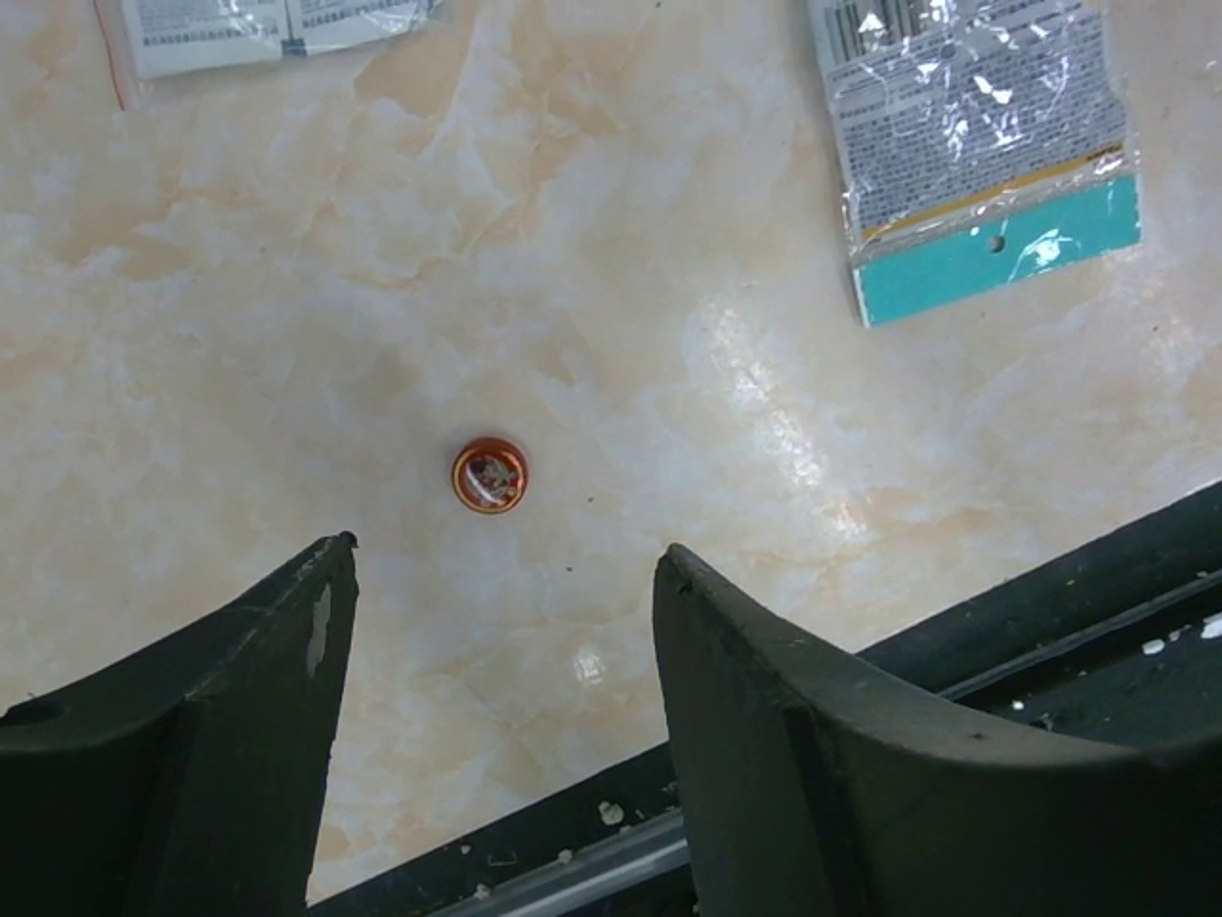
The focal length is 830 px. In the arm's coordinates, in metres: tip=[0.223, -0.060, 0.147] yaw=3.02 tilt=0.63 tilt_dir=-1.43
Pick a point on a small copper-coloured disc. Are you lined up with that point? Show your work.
Small copper-coloured disc: at (491, 467)
Where the gripper would land, going straight down: (570, 413)
Gap right in the picture ≈ -0.025 m
Gap up in the picture ≈ -0.018 m
Picture right, in the arm's axes = (cos(yaw), sin(yaw)) = (cos(3.02), sin(3.02)) = (-0.993, 0.121)
Picture up, in the arm's axes = (-sin(yaw), cos(yaw)) = (-0.121, -0.993)
Move = gap right * picture right + gap up * picture up = -0.025 * (-0.993, 0.121) + (-0.018) * (-0.121, -0.993) = (0.027, 0.015) m
Target = tip + move = (0.223, -0.060) + (0.027, 0.015) = (0.250, -0.045) m
Distance to move = sqrt(0.027^2 + 0.015^2) = 0.031 m
Lined up (within 0.02 m)? 0.031 >= 0.02, so no
